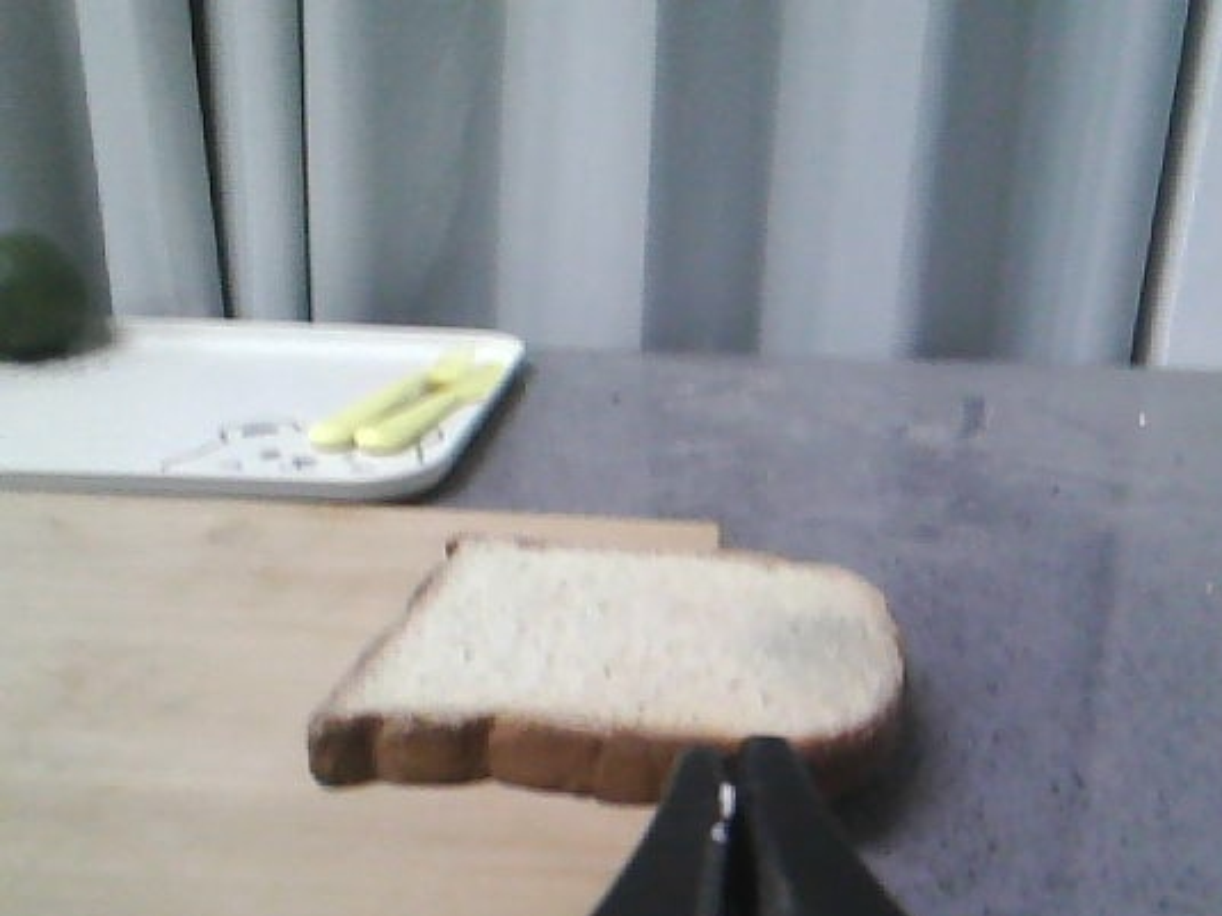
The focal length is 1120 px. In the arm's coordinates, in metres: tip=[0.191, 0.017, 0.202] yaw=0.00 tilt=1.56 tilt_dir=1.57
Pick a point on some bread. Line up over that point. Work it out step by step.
Bread: pixel (540, 668)
Going straight down, the gripper lands: below the image
Error right in the image ≈ -0.050 m
Error up in the image ≈ 0.149 m
Image right, in the arm's axes = (cos(yaw), sin(yaw)) = (cos(0.00), sin(0.00)) = (1.000, 0.000)
Image up, in the arm's axes = (-sin(yaw), cos(yaw)) = (0.000, 1.000)
Move = error right * image right + error up * image up = -0.050 * (1.000, 0.000) + 0.149 * (0.000, 1.000) = (-0.050, 0.149) m
Target = tip + move = (0.191, 0.017) + (-0.050, 0.149) = (0.141, 0.166) m
Distance to move = sqrt((-0.050)^2 + 0.149^2) = 0.157 m
Lined up to begin with (within 0.02 m)? 0.157 >= 0.02, so no
